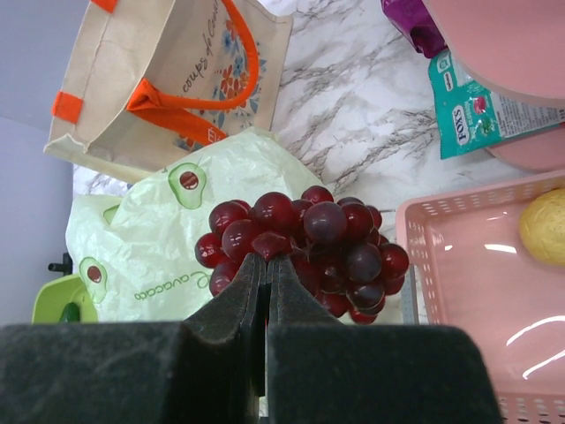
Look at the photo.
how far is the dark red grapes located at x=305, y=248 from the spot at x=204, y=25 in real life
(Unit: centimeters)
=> 37.3
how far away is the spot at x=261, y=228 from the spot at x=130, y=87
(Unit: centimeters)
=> 49.8
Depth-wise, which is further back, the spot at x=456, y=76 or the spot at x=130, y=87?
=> spot at x=130, y=87
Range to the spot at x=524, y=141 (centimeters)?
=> 35.1
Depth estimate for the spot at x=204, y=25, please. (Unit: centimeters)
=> 41.8
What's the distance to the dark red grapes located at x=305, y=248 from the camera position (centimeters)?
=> 15.8
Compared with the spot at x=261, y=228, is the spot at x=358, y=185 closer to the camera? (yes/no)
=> No.
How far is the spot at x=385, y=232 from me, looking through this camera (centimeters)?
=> 44.4
